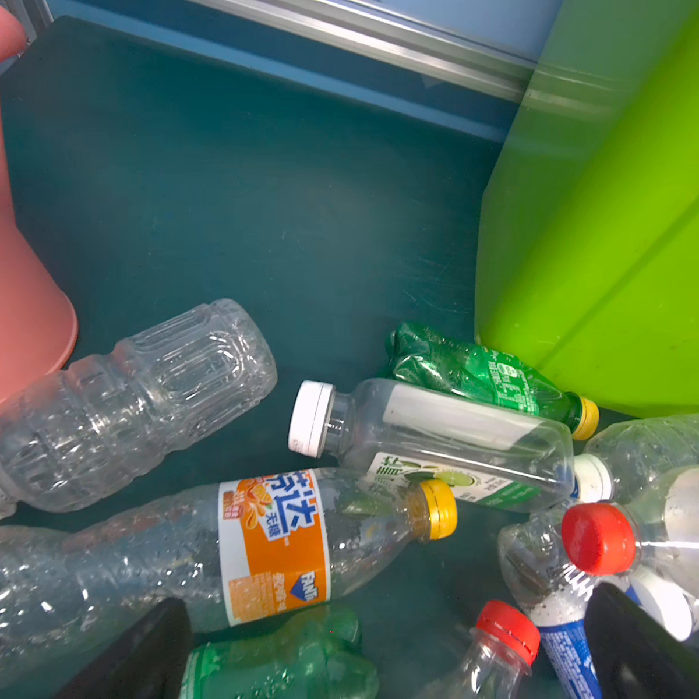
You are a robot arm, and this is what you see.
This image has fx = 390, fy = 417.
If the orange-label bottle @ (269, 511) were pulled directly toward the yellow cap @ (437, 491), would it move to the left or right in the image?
Right.

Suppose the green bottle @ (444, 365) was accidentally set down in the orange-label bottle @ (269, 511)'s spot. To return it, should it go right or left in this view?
Right.

